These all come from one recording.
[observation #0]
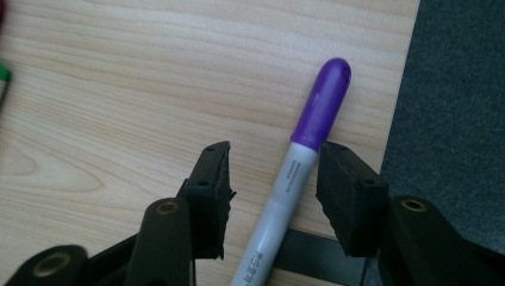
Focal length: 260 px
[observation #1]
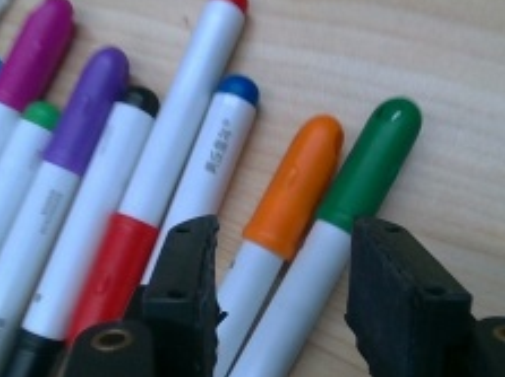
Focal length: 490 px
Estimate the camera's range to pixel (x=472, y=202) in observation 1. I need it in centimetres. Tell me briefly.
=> That's 15.9 centimeters.
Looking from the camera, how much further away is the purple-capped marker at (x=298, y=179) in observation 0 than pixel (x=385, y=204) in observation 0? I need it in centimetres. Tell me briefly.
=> My estimate is 5.9 centimeters.
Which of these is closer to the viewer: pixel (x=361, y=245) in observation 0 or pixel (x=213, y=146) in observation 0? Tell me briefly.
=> Closer: pixel (x=361, y=245) in observation 0
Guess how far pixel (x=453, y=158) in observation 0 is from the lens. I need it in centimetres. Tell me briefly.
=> I'd estimate 75.7 centimeters.
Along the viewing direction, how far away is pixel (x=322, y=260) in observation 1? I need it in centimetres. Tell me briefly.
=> 14.8 centimeters.
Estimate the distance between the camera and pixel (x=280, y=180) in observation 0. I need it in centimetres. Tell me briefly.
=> I'd estimate 13.0 centimeters.
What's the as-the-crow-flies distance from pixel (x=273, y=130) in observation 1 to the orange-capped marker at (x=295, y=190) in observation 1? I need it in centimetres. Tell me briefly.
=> roughly 3.1 centimeters
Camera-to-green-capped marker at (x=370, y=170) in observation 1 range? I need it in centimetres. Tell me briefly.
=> Close to 15.1 centimeters.
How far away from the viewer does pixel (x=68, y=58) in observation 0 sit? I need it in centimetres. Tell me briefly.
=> Its depth is about 14.8 centimeters.
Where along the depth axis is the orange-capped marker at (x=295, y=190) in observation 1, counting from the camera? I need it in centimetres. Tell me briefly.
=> It's 15.3 centimeters away.
